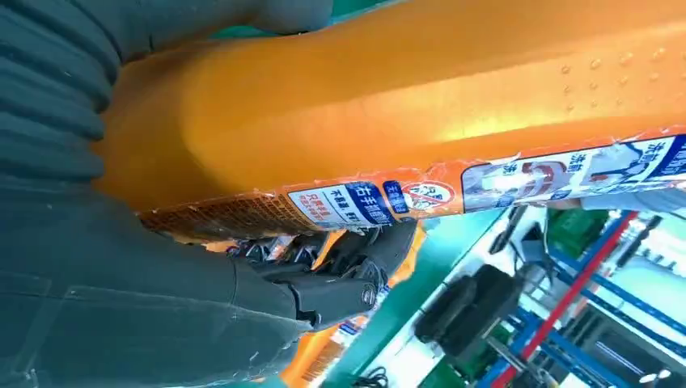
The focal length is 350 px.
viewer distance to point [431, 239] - 61.3 centimetres.
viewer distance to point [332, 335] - 42.9 centimetres.
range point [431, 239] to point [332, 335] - 26.7 centimetres.
